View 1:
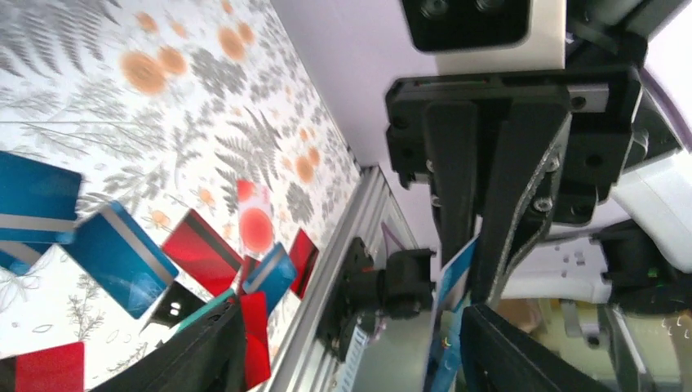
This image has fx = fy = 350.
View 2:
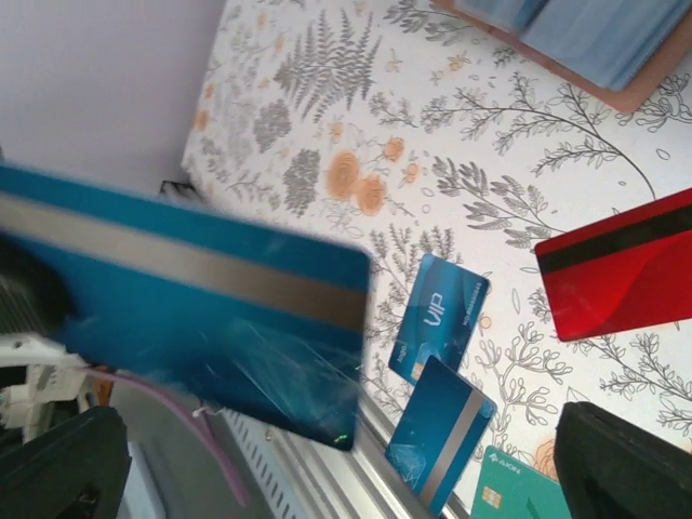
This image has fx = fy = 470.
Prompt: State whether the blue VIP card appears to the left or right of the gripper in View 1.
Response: left

